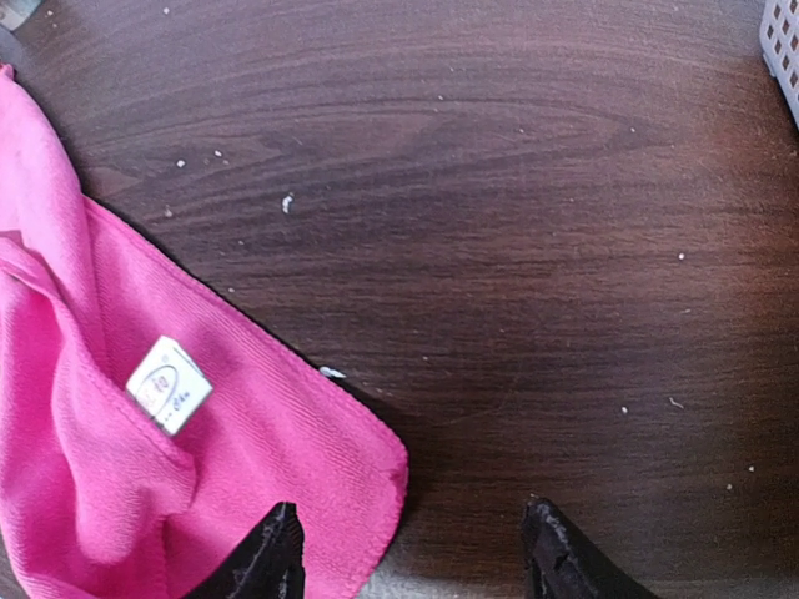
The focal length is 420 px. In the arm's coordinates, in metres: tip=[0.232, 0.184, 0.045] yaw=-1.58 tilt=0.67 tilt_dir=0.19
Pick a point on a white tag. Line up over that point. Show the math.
White tag: at (167, 383)
Where the gripper would land: (431, 491)
Error right in the picture: about -0.084 m
Error up in the picture: about 0.034 m
Picture right, in the arm's axes = (cos(yaw), sin(yaw)) = (cos(-1.58), sin(-1.58)) = (-0.009, -1.000)
Picture up, in the arm's axes = (-sin(yaw), cos(yaw)) = (1.000, -0.009)
Move = error right * picture right + error up * picture up = -0.084 * (-0.009, -1.000) + 0.034 * (1.000, -0.009) = (0.035, 0.084) m
Goal = tip + move = (0.232, 0.184) + (0.035, 0.084) = (0.267, 0.268) m
Distance to move = sqrt(0.035^2 + 0.084^2) = 0.091 m
Already lined up (within 0.02 m)? 0.091 >= 0.02, so no
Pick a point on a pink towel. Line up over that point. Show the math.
Pink towel: at (117, 508)
Where the gripper would land: (431, 491)
Error right in the picture: about -0.100 m
Error up in the picture: about -0.011 m
Picture right, in the arm's axes = (cos(yaw), sin(yaw)) = (cos(-1.58), sin(-1.58)) = (-0.009, -1.000)
Picture up, in the arm's axes = (-sin(yaw), cos(yaw)) = (1.000, -0.009)
Move = error right * picture right + error up * picture up = -0.100 * (-0.009, -1.000) + (-0.011) * (1.000, -0.009) = (-0.010, 0.100) m
Goal = tip + move = (0.232, 0.184) + (-0.010, 0.100) = (0.222, 0.284) m
Distance to move = sqrt((-0.010)^2 + 0.100^2) = 0.100 m
Already lined up (within 0.02 m)? 0.100 >= 0.02, so no
